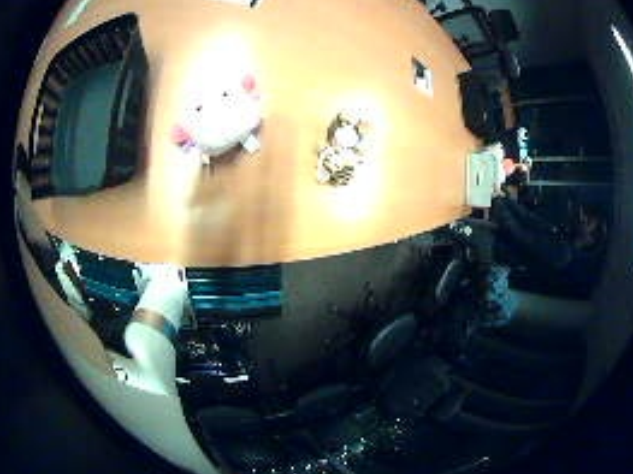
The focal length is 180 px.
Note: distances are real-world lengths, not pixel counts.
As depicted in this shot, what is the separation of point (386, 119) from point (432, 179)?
0.363 m

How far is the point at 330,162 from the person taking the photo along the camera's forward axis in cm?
35.9

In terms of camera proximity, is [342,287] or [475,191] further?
[342,287]

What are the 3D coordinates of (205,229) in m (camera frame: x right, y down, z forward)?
(-0.224, -0.003, 0.342)

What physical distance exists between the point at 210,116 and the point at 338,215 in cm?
36.1

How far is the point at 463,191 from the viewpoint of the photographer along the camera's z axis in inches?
33.06

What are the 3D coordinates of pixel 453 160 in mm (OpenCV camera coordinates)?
(718, -359, 708)

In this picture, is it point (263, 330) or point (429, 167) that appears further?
point (263, 330)

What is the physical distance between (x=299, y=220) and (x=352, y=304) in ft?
4.902

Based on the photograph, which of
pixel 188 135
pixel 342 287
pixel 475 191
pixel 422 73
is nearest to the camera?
pixel 188 135

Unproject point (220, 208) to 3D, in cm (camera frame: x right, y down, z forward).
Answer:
(-19.4, -4.8, 34.1)

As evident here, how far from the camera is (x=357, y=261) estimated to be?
1574 mm

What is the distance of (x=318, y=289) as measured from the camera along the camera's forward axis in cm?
147.4

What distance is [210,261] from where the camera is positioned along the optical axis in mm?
364

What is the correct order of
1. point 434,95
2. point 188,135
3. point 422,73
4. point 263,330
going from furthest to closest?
point 263,330 > point 434,95 > point 422,73 > point 188,135

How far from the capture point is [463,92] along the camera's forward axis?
2.026 feet

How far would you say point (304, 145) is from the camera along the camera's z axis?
0.371 meters

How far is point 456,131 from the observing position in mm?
673

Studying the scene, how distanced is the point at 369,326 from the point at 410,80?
2001mm

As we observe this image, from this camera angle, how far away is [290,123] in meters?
0.341

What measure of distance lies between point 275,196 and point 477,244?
1374 millimetres

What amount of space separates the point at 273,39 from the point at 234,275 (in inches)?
22.68

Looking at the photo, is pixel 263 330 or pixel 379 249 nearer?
pixel 263 330
